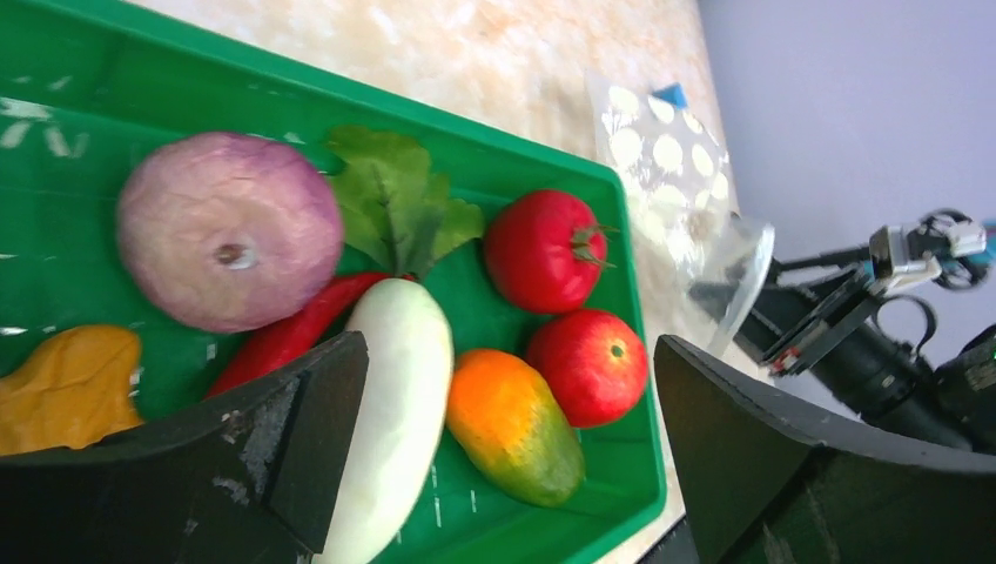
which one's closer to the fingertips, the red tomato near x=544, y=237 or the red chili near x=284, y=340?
the red chili
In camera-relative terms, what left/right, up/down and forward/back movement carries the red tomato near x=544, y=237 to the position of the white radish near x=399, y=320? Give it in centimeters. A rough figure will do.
left by 7 centimetres; down by 4 centimetres; back by 7 centimetres
